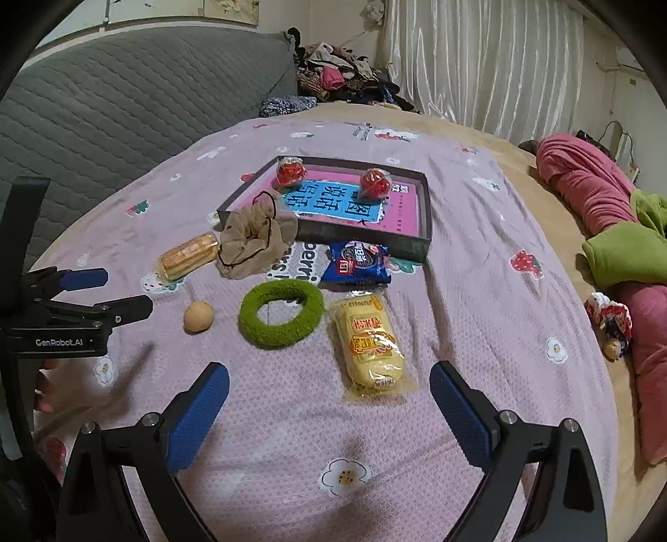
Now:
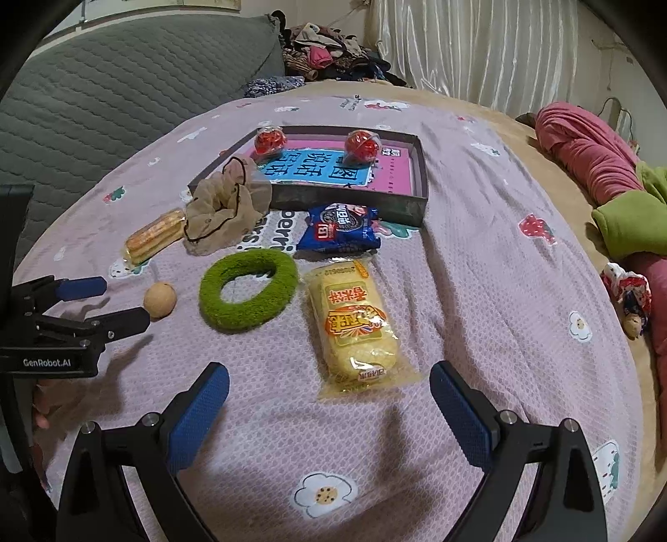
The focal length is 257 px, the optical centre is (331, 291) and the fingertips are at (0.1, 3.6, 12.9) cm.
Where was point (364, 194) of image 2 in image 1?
[377, 233]
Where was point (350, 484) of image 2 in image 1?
[365, 468]
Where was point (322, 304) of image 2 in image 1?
[347, 329]
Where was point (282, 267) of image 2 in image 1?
[312, 296]
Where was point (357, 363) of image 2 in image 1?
[374, 375]
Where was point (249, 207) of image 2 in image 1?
[279, 240]
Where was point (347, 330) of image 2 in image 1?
[366, 350]
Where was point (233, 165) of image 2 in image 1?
[263, 199]
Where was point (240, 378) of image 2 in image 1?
[279, 385]
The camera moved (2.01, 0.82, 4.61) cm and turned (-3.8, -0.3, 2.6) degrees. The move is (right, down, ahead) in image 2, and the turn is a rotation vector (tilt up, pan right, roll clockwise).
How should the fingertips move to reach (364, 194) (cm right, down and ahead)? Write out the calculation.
Same point in image 1: (377, 233)
Lens distortion: too large to triangulate
Estimated depth: about 25.2 cm
Right of the camera: about 3.4 cm
Down from the camera: about -10.1 cm
From the fingertips = (right, down, depth) - fingertips = (3.4, -10.1, 25.2) - (0.1, 3.6, 12.9) = (3.3, -13.7, 12.3) cm
Would closing now pinch that exact spot? no
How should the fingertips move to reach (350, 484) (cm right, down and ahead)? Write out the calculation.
Same point in image 1: (365, 468)
Lens distortion: large, but it has little effect on this depth
Without the rotation = (365, 468) rotated by (3.8, 0.3, -2.6) degrees = (372, 442)
Shift in y = 442 - 484 = -42 px
Pixels from centre = 442 - 291 = 151 px
Depth = (focal length * move down - pixels from centre * move ahead) / shift = (257 * 0.82 - 151 * 4.61) / (-42) = (210.74 - 696.11) / (-42) = -485.37 / (-42) = 11.6 cm
Right of the camera: about 1.1 cm
Down from the camera: about 11.1 cm
From the fingertips = (right, down, depth) - fingertips = (1.1, 11.1, 11.6) - (0.1, 3.6, 12.9) = (1.0, 7.5, -1.3) cm
Would closing now pinch that exact spot? no
